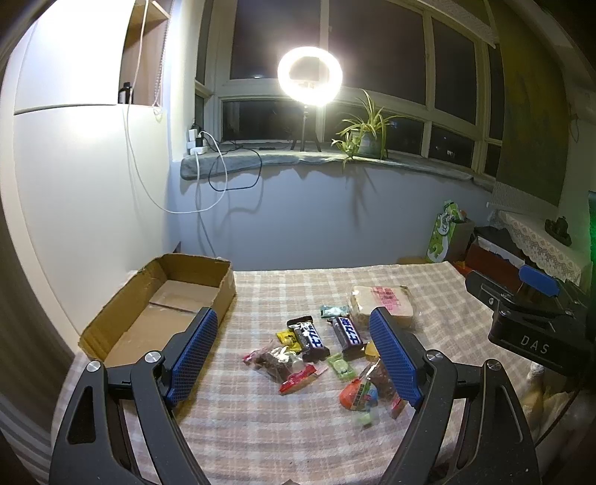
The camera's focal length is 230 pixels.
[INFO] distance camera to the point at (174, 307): 352 millimetres
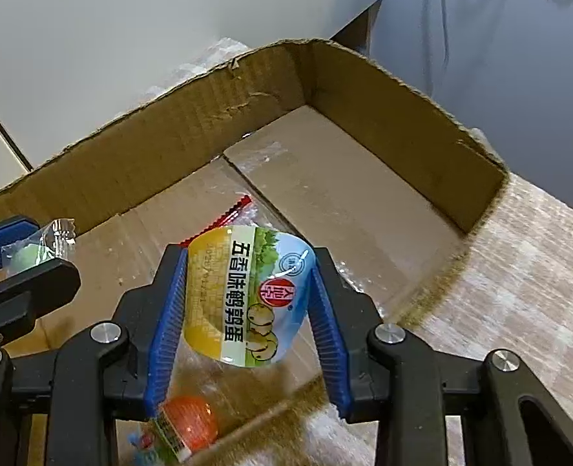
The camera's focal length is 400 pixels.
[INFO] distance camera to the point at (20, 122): 244 millimetres
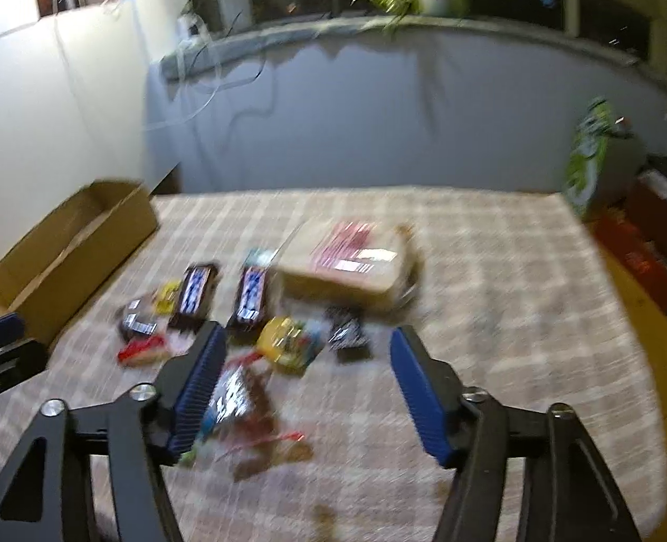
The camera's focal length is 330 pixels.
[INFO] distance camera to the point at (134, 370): 232 millimetres
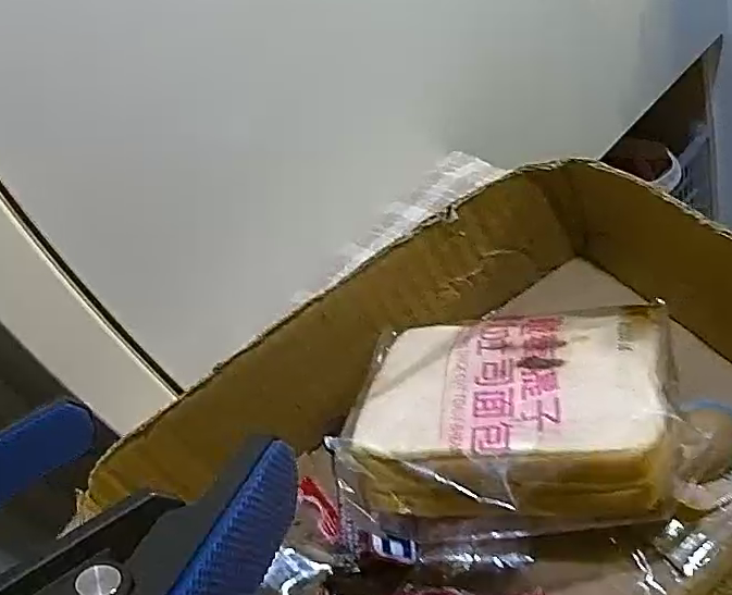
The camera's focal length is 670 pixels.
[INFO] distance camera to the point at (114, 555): 119 millimetres
